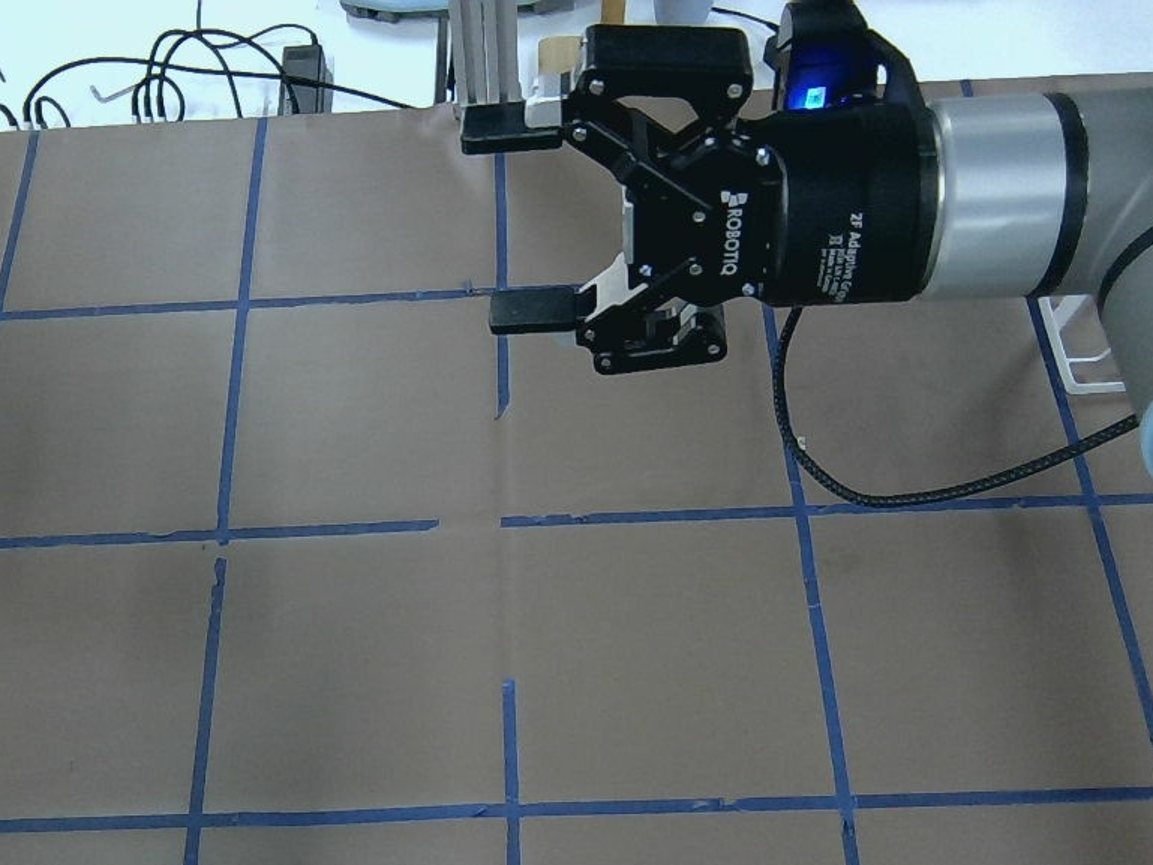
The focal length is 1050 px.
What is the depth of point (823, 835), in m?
0.768
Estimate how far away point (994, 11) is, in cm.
120.8
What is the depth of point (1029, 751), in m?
0.783
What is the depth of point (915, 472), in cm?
88.2
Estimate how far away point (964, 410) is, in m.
0.903
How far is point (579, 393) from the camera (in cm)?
93.6
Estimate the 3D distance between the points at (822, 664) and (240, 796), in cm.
46.3
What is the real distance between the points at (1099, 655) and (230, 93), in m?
1.037
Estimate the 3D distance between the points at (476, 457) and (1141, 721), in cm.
55.9
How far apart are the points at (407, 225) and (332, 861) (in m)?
0.600
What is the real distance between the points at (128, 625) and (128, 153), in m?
0.525
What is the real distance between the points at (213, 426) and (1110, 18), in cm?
109.7
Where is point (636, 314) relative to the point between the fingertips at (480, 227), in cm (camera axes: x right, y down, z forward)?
6.6, 3.4, 1.0
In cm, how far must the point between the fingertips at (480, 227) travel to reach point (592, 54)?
8.8
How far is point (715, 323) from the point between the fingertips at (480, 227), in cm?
11.2
